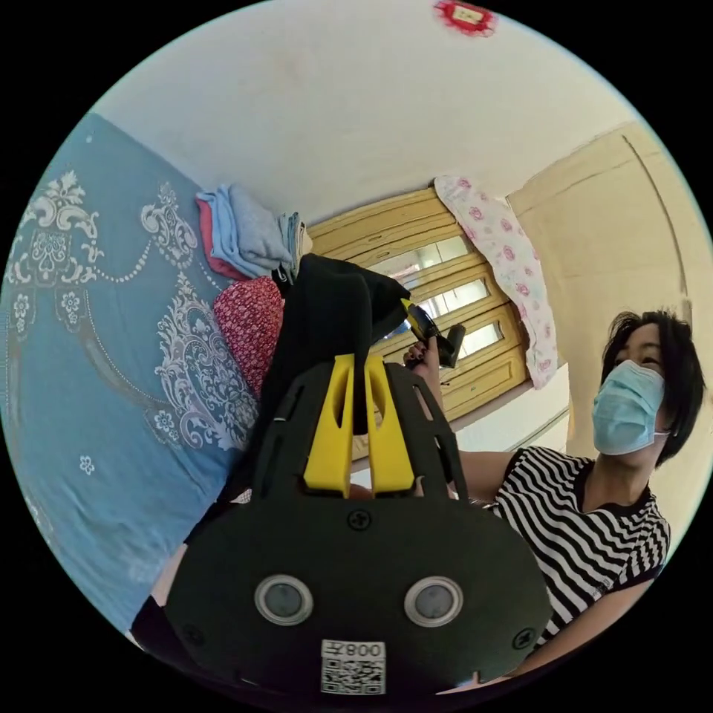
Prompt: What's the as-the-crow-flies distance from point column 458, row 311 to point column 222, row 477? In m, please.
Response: 2.06 m

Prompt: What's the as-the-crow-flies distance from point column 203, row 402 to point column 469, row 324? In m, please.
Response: 2.08 m

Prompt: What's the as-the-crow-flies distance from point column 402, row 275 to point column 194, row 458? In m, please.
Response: 1.90 m

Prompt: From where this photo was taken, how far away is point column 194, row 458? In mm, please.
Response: 336 mm

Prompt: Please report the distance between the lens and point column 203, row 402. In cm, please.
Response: 44 cm

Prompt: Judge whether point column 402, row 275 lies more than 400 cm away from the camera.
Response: Nope

